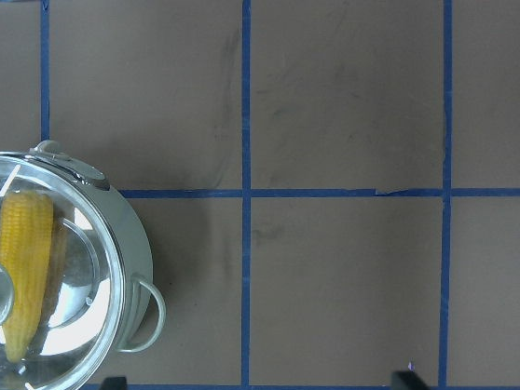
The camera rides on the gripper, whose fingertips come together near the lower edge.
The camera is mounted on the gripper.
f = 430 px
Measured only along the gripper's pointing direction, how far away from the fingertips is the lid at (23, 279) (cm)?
I'd say 25.9 cm.
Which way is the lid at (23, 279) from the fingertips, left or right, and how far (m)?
Estimate: 0.208 m left.
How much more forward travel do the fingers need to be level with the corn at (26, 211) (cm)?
It's 27.0 cm.
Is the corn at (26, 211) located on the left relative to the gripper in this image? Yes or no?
Yes.
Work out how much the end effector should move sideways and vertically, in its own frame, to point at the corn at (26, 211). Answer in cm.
Go 20.7 cm left and 4.5 cm up.
